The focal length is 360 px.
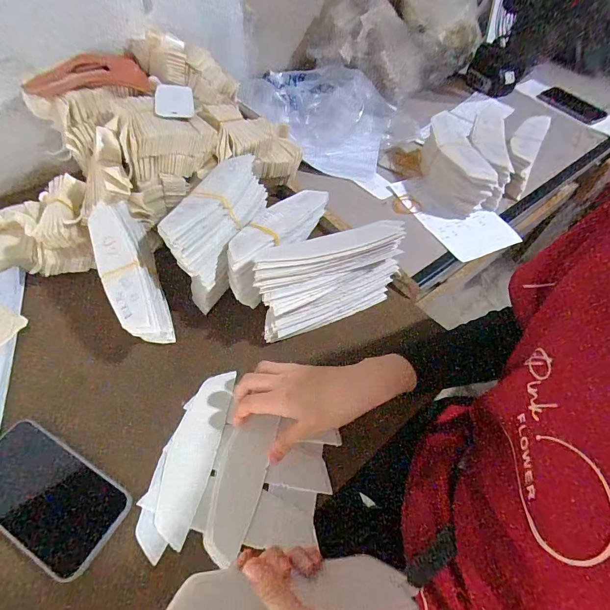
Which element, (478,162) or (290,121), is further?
(290,121)

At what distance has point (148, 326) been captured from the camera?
409 millimetres

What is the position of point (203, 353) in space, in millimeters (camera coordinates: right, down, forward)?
(-133, 63, 470)

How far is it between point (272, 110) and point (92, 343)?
1.814ft

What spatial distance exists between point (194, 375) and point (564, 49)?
3.595 ft

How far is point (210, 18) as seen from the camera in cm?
84.0

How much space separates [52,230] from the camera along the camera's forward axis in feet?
1.532

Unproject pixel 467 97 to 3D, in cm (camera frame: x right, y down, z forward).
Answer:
(40.4, -51.6, 89.2)

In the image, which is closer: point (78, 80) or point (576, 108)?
point (78, 80)

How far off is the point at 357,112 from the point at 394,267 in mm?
395

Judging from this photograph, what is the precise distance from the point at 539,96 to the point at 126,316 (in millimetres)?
1047

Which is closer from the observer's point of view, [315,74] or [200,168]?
[200,168]

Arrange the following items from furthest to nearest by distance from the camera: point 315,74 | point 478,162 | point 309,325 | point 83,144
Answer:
point 315,74 → point 478,162 → point 83,144 → point 309,325

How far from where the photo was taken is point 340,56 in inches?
30.99

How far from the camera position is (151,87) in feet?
1.841

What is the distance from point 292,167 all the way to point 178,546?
1.742ft

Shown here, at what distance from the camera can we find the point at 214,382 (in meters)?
0.429

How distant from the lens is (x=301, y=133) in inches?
28.49

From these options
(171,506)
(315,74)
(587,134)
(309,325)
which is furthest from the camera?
(587,134)

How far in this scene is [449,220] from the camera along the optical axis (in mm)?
615

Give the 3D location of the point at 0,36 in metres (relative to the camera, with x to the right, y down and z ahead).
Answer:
(-0.420, -0.371, 0.496)

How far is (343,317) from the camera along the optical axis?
500 millimetres

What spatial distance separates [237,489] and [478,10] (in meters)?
1.155
